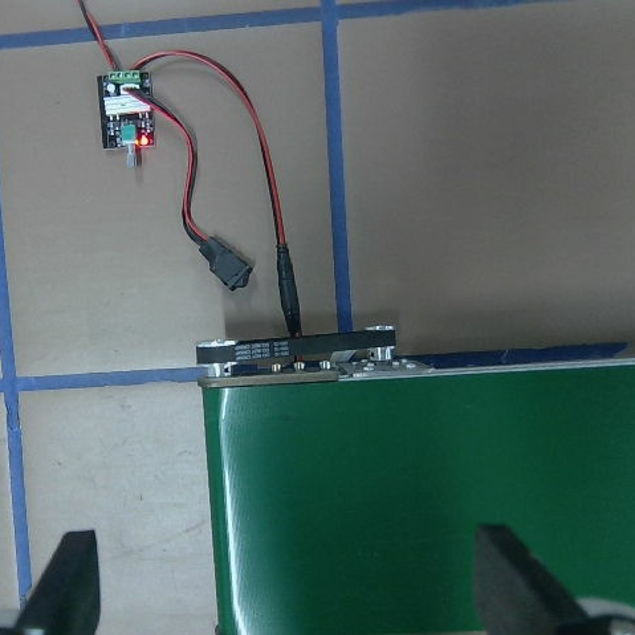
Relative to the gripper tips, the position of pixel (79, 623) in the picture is lower.
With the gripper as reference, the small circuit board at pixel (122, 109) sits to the left.
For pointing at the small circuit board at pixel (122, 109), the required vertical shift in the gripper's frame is up.
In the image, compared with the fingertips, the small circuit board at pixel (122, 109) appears higher.
